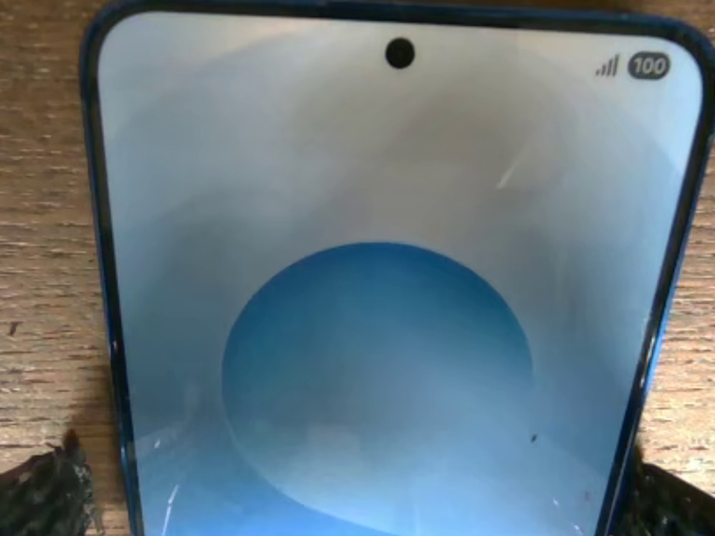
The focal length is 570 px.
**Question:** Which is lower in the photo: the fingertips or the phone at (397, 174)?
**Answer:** the fingertips

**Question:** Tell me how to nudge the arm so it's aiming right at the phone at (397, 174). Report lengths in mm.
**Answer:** 6mm right and 53mm up

